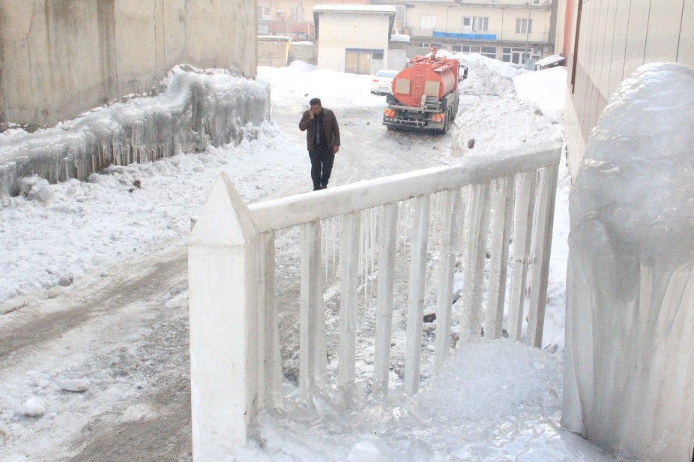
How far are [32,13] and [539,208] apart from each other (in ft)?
30.7

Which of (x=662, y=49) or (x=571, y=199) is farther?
(x=662, y=49)

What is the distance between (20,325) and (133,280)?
1.55 metres

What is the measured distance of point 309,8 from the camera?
65.5 metres

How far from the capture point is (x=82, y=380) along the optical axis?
5561 millimetres

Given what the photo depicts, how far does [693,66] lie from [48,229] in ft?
26.4

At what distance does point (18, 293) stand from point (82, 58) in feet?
18.7

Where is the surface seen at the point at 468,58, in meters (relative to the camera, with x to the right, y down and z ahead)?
(7.88, -11.13, 44.52)

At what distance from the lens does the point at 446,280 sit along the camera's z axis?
3465 millimetres

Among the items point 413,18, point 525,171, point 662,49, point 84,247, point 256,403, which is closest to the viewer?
point 256,403

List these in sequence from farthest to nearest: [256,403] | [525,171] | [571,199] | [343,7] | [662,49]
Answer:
[343,7] > [662,49] > [525,171] > [571,199] > [256,403]

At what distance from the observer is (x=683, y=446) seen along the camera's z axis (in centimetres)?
287

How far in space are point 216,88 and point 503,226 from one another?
12.9m

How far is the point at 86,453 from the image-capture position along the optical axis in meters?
4.64

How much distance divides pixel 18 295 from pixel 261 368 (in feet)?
18.6

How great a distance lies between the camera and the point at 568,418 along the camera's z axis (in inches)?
126

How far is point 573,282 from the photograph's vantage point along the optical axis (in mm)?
3141

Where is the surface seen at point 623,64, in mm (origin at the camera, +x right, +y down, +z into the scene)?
(2867, -1718, 7117)

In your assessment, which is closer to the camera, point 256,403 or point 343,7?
point 256,403

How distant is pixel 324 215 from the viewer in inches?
111

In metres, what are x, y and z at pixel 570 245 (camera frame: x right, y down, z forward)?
(1.02, 0.07, 3.12)

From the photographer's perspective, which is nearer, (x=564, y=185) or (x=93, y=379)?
(x=93, y=379)

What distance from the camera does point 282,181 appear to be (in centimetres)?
1410
